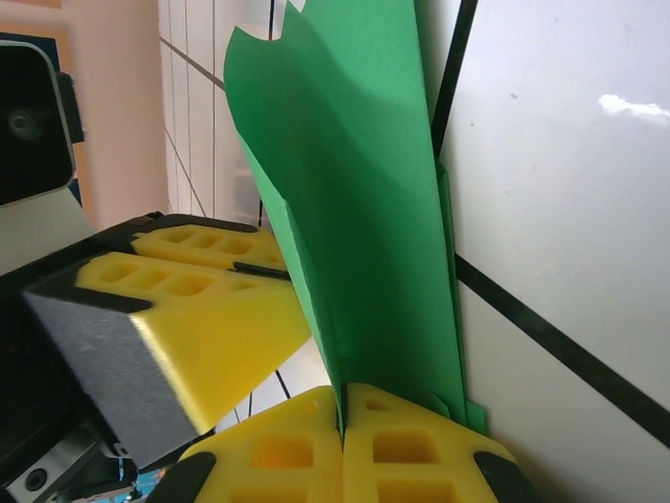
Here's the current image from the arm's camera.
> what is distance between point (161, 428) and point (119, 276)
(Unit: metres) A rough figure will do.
0.04
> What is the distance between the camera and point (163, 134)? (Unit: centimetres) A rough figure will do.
54
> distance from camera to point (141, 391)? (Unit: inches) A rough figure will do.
4
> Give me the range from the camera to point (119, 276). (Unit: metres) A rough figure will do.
0.11
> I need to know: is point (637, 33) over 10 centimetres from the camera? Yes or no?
no
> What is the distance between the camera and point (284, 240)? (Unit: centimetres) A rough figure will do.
9
